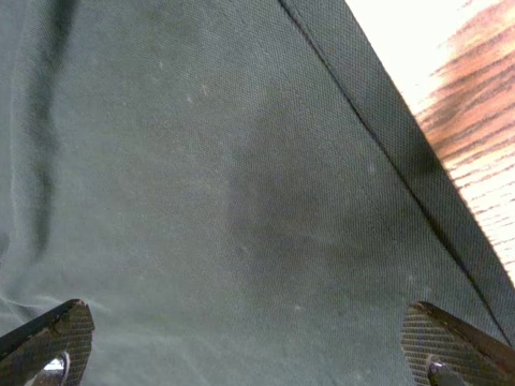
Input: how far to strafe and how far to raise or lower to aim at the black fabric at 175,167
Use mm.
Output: 35mm left and 12mm up.
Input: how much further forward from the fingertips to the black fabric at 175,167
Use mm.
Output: About 84mm.
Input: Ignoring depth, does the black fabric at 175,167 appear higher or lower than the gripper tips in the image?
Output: Higher.
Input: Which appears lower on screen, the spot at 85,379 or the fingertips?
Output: The spot at 85,379.
